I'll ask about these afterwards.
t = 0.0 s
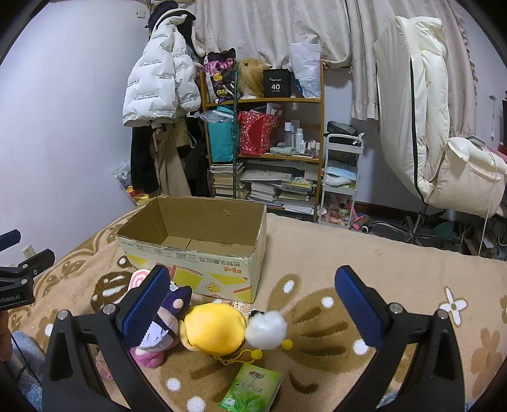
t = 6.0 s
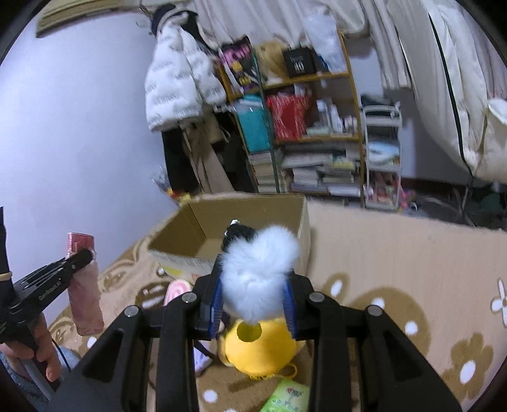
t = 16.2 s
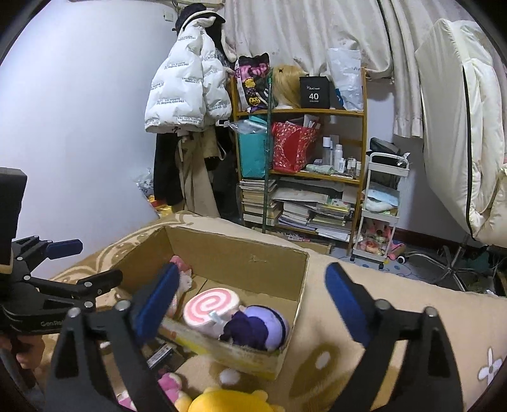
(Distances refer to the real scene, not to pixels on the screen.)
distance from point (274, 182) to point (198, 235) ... 0.849 meters
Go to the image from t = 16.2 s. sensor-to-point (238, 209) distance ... 1.277 meters
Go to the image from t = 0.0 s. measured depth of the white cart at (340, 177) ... 0.952 meters
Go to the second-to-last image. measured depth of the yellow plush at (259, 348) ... 0.185 meters
